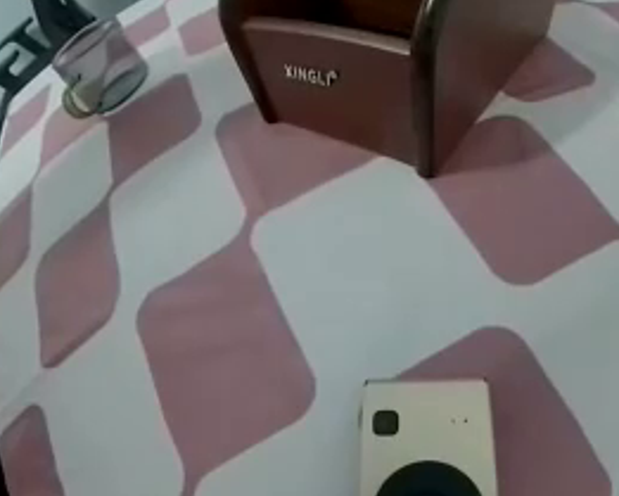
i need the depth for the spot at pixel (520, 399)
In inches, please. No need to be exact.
4 in
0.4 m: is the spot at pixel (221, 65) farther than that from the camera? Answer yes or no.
No
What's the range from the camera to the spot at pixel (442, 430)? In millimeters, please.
93 mm
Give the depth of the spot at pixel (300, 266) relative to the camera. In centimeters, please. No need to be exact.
16 cm
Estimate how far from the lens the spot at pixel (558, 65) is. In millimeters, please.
182 mm
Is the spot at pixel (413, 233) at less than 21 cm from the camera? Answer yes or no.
Yes
